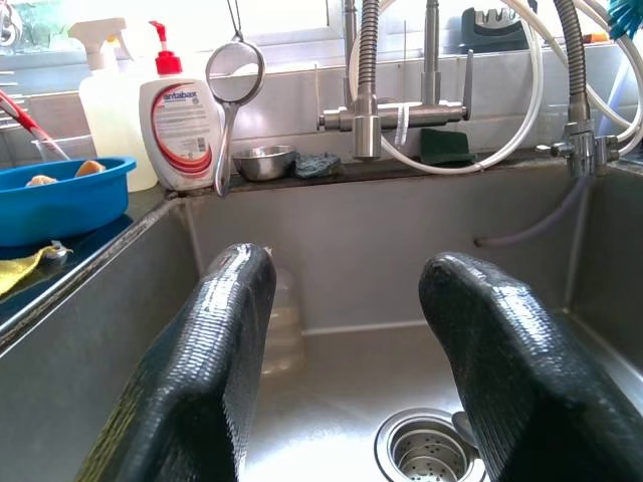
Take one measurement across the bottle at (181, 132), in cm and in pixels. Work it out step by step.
Actual span ≈ 15.9 cm
Endpoints: (173, 53), (187, 189)
Apparent span = √((187 − 173)² + (189 − 53)²) = 137 px
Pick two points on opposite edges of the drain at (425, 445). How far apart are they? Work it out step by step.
Actual span ≈ 9.3 cm
Endpoints: (376, 445), (468, 445)
Apparent span = 468 − 376 = 92 px
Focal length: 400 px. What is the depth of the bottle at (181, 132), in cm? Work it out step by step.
Distance from the camera = focal length × actual span / apparent span = 400 × 15.9 / 137 = 46.4 cm
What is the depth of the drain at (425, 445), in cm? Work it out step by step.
Distance from the camera = focal length × actual span / apparent span = 400 × 9.3 / 92 = 40.4 cm
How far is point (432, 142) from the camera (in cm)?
53.6
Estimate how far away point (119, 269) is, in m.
0.343
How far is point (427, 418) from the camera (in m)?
0.440
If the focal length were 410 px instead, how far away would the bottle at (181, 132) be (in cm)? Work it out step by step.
Distance from the camera = focal length × actual span / apparent span = 410 × 15.9 / 137 = 47.6 cm
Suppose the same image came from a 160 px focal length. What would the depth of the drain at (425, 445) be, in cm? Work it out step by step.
Distance from the camera = focal length × actual span / apparent span = 160 × 9.3 / 92 = 16.2 cm
